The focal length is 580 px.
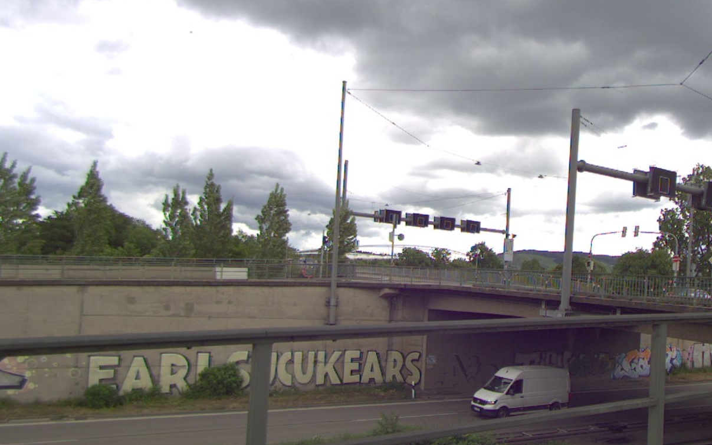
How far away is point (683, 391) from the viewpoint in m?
37.6

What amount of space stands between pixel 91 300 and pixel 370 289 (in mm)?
15191

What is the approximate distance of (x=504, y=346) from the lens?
40.3m

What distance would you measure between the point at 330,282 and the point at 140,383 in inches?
446

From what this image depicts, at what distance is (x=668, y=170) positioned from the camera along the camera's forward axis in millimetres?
26440

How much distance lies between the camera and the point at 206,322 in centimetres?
3287

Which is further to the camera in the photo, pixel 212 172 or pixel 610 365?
pixel 212 172

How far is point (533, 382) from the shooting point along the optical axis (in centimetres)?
3049

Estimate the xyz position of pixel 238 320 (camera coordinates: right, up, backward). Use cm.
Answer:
(-651, -535, -3354)

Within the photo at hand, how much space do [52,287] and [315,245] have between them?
2141cm

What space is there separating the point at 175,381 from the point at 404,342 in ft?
45.5

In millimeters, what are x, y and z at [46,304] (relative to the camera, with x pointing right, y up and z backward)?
(-14839, -3917, -30229)

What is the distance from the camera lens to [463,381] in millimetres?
38790

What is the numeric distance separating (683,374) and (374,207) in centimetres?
3139

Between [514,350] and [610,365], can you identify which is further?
[610,365]

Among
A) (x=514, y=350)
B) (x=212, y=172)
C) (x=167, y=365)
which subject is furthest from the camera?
(x=212, y=172)

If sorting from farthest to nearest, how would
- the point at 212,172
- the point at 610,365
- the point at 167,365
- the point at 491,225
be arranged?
the point at 491,225
the point at 212,172
the point at 610,365
the point at 167,365

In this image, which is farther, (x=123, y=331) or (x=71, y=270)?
(x=71, y=270)

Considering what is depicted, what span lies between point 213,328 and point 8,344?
9204 mm

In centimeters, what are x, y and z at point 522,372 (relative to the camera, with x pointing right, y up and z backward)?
(912, -788, -3051)

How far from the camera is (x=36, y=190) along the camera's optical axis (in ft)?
153

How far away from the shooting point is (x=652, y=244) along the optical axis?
69.7 meters

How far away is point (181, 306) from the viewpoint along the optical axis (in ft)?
107
